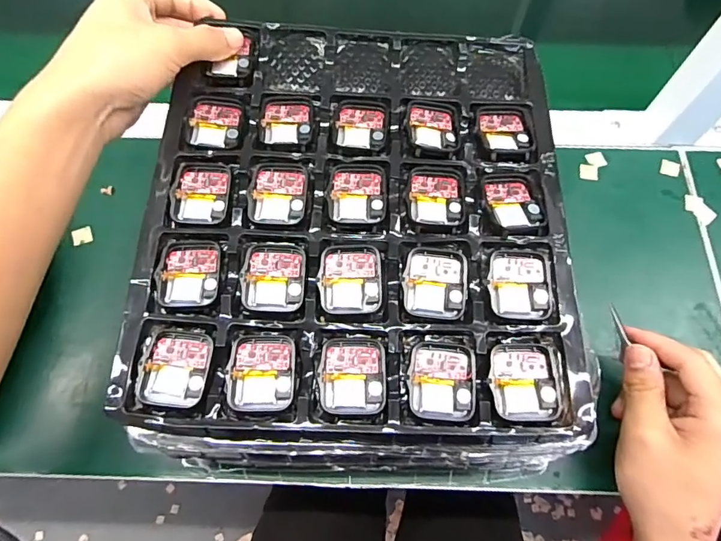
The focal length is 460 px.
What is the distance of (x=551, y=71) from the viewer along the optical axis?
0.702 metres

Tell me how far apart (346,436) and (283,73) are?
258 mm

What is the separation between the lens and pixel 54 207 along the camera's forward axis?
271 mm

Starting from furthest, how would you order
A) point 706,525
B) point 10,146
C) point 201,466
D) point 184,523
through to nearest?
point 184,523, point 201,466, point 706,525, point 10,146

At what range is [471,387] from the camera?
259mm

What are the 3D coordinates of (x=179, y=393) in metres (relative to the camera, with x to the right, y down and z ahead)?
(-0.101, 0.069, 0.259)

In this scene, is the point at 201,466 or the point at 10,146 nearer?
the point at 10,146

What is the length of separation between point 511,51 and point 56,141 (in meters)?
0.315

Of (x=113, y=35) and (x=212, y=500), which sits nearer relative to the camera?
(x=113, y=35)

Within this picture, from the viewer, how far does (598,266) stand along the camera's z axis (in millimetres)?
402

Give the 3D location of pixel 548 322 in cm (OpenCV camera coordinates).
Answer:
(11.0, 3.0, 27.2)

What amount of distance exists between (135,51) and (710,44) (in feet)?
1.391

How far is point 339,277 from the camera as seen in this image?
11.10 inches

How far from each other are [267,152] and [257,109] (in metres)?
0.039

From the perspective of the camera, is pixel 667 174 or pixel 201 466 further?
pixel 667 174

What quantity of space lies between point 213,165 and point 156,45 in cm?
8.0

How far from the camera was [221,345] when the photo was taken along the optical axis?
264mm

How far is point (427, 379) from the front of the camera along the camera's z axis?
0.264 meters

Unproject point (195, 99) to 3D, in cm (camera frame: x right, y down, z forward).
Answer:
(-11.7, -12.1, 32.8)

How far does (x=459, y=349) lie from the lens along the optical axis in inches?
10.52

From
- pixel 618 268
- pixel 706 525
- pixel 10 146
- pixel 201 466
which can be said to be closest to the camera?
pixel 10 146

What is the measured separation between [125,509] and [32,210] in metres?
0.910

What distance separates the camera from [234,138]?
31.8cm
